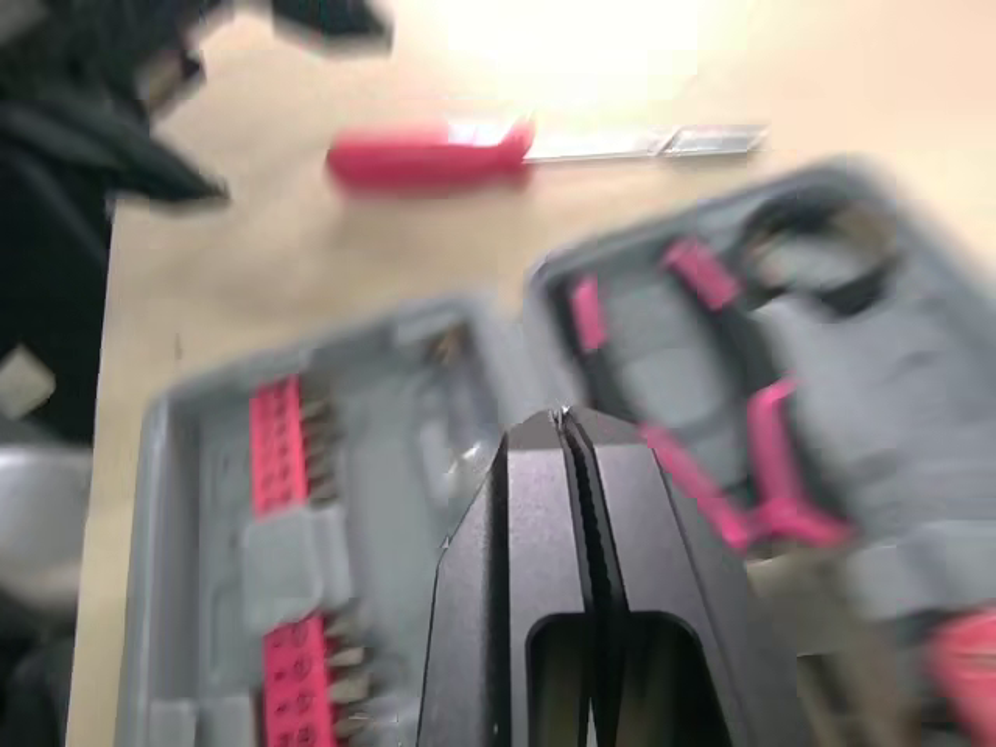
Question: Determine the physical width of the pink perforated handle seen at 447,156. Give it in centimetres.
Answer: 2.7 cm

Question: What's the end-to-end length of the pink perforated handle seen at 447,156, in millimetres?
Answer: 85 mm

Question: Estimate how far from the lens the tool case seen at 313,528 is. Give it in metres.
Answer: 0.170 m

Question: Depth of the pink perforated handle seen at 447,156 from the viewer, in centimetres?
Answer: 25.2 cm

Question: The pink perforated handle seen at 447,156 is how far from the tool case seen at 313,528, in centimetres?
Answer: 15.9 cm

